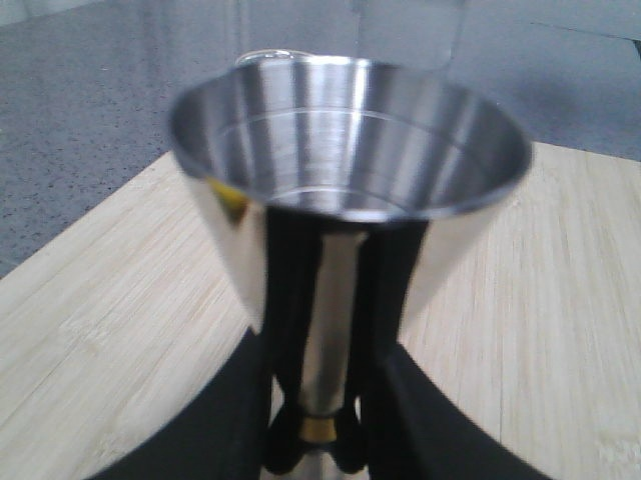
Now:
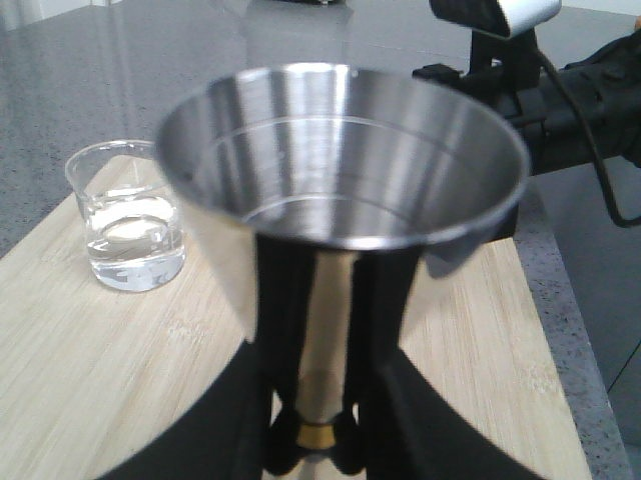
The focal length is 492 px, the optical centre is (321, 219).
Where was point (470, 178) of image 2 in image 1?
moved
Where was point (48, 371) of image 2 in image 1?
[207, 245]
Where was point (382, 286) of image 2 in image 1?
on the gripper
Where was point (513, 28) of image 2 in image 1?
out of view
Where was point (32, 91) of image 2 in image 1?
[174, 37]
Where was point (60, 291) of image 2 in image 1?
hidden
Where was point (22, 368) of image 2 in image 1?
[184, 240]
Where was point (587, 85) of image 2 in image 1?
out of view
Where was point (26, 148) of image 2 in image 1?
[172, 81]
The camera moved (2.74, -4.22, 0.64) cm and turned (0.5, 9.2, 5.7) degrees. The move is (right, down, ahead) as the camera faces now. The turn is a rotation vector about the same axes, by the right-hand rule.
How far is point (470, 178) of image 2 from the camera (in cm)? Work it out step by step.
Same point in image 1: it moved, so can't triangulate
Estimated depth ≈ 10.0 cm
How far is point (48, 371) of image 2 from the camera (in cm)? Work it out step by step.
Same point in image 1: (207, 245)
Lens distortion: small
Corrected for the turn = (207, 245) rotated by (-0.5, -9.2, -5.7) degrees = (123, 267)
Disparity in y = 267 − 371 = -104 px
Pixels from centre = 267 − 219 = 48 px
Depth = (focal length × move down − pixels from centre × move ahead) ÷ disparity = (492 × (-4.22) − 48 × 0.64) ÷ (-104) = (-2076.24 − 30.72) ÷ (-104) = -2106.96 ÷ (-104) = 20.3 cm
